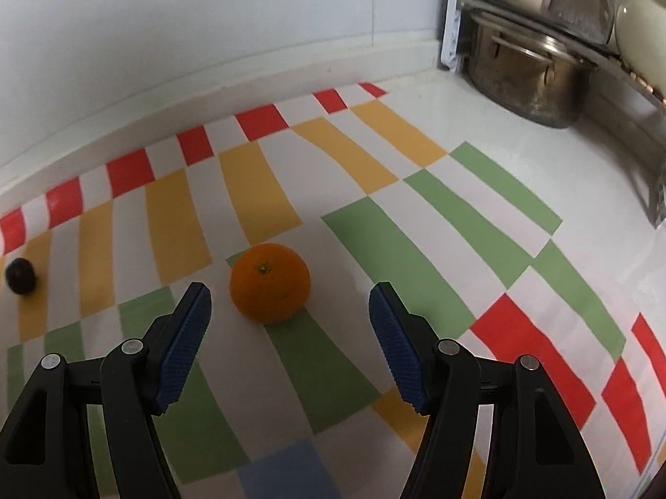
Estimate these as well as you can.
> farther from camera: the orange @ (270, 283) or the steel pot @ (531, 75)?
the steel pot
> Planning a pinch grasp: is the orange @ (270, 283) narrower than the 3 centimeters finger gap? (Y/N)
N
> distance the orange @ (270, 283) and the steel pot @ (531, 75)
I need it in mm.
It's about 370 millimeters.
